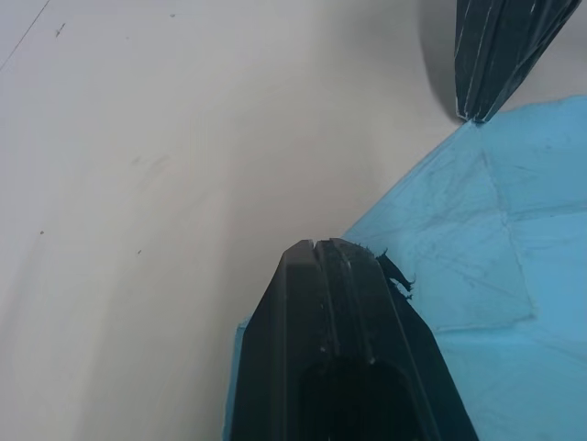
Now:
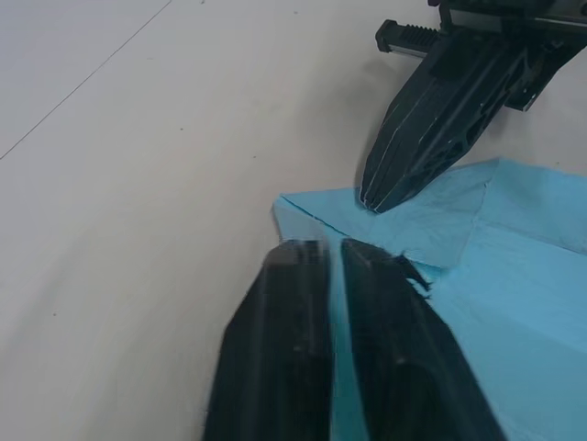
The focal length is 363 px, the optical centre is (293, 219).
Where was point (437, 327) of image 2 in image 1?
on the gripper
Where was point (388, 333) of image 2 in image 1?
on the gripper
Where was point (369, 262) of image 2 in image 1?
on the gripper
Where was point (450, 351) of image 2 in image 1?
on the gripper
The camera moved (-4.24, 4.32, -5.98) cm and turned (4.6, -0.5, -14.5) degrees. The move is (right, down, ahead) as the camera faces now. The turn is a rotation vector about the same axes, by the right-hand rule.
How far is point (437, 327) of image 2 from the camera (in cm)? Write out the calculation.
Match in image 1: it moves with the camera, so can't triangulate
Depth ≈ 6.5 cm
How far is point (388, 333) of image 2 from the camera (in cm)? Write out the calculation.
Match in image 1: it moves with the camera, so can't triangulate
Depth ≈ 6.2 cm
